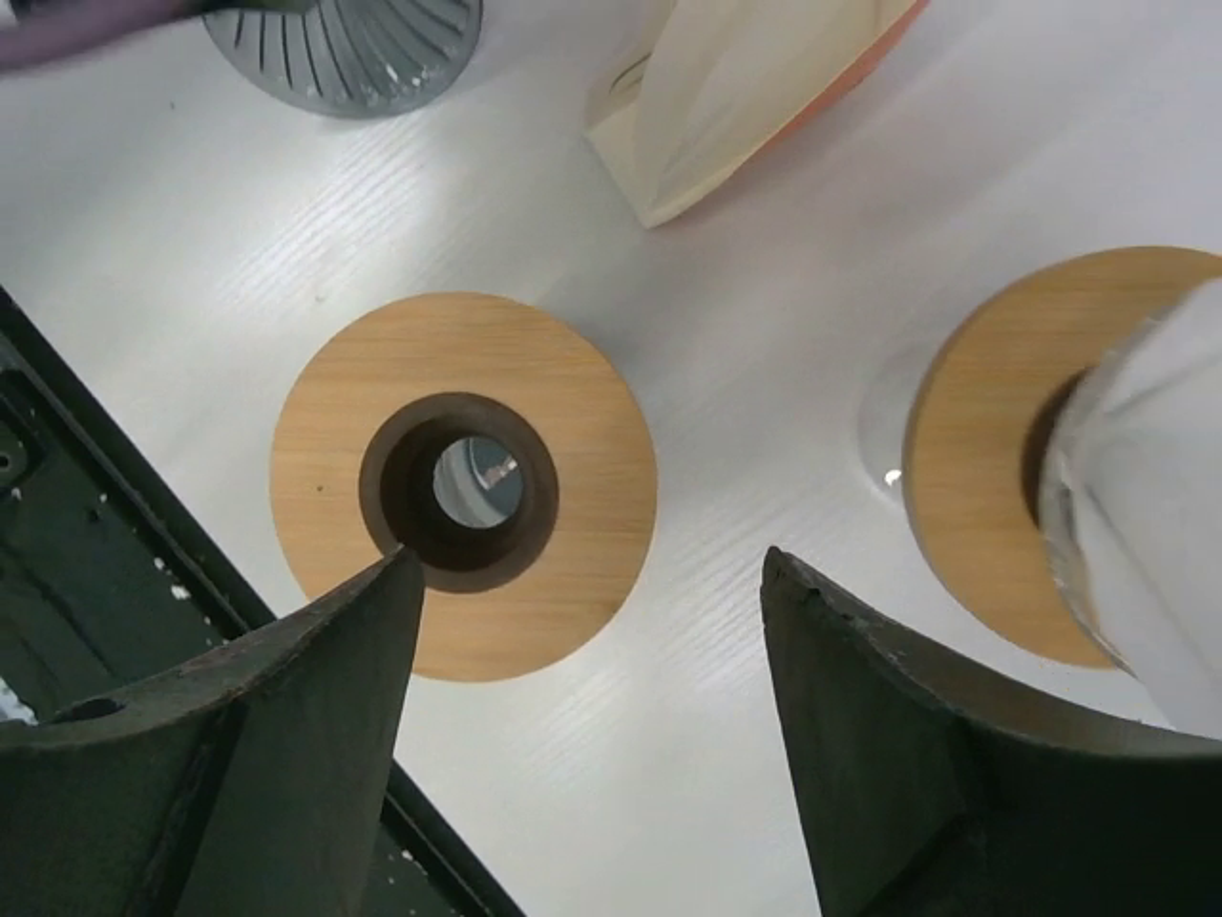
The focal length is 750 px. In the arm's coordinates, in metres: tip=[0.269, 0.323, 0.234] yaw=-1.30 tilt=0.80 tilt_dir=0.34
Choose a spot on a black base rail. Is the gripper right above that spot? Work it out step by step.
Black base rail: at (115, 554)
Going straight down, the gripper lands at: (611, 513)
Error right in the image: about -0.269 m
Error up in the image: about -0.049 m
Image right, in the arm's axes = (cos(yaw), sin(yaw)) = (cos(-1.30), sin(-1.30)) = (0.267, -0.964)
Image up, in the arm's axes = (-sin(yaw), cos(yaw)) = (0.964, 0.267)
Move = error right * image right + error up * image up = -0.269 * (0.267, -0.964) + (-0.049) * (0.964, 0.267) = (-0.119, 0.246) m
Goal = tip + move = (0.269, 0.323) + (-0.119, 0.246) = (0.150, 0.569) m
Distance to move = sqrt((-0.119)^2 + 0.246^2) = 0.273 m
Lined up (within 0.02 m)? 0.273 >= 0.02, so no
